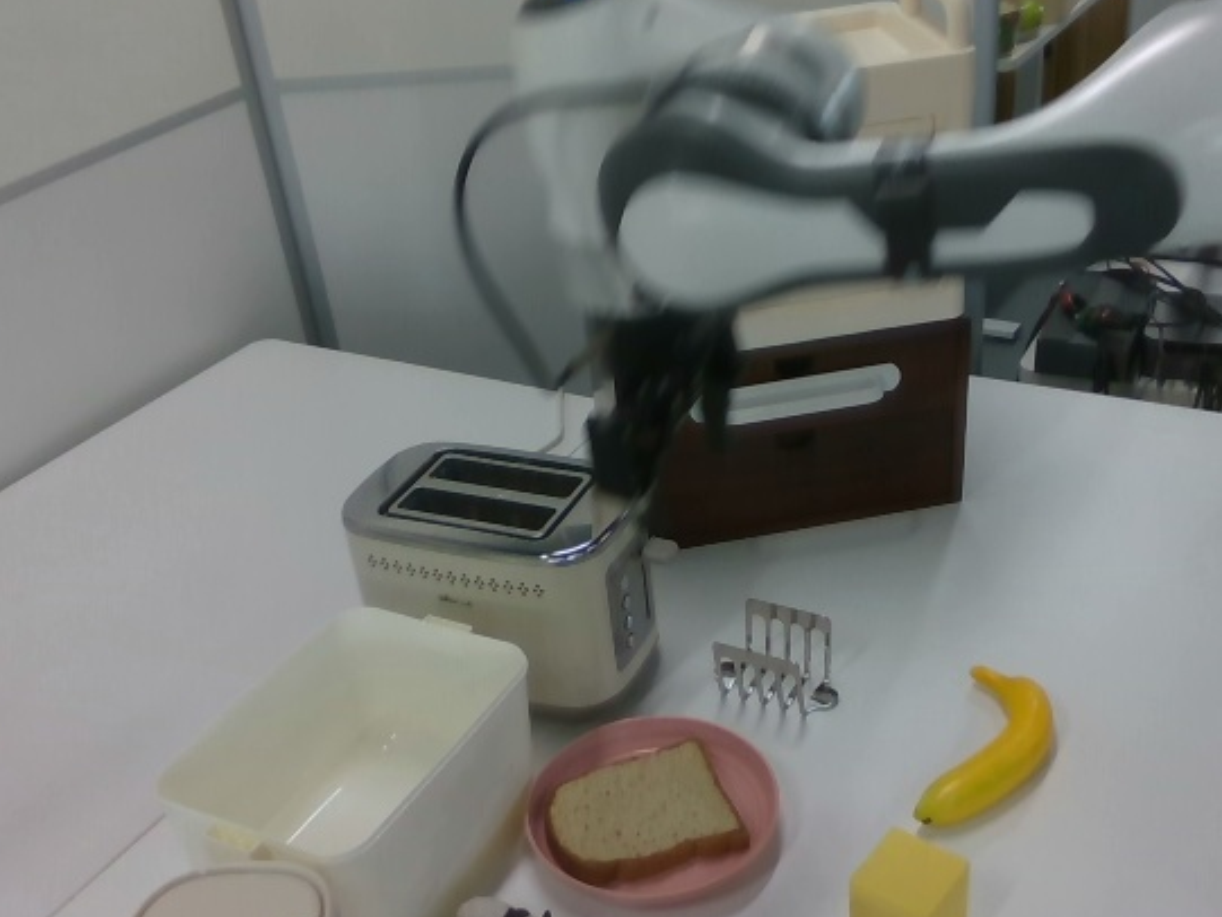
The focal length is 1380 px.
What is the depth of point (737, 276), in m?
0.64
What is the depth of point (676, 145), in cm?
61.6
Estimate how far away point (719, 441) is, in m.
0.95
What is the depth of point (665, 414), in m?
0.85
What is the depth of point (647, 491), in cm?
86.4
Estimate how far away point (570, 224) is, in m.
0.76
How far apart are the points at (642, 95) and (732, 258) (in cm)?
13.0
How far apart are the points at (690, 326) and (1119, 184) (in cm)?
29.3
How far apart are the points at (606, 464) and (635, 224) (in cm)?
23.1
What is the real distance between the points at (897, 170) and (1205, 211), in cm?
13.3
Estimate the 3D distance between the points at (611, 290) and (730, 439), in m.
0.20
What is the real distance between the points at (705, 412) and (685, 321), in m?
0.14
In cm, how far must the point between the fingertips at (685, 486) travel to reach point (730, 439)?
4.7
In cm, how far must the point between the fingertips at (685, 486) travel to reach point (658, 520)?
5.0
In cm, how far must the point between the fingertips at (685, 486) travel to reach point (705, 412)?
5.3
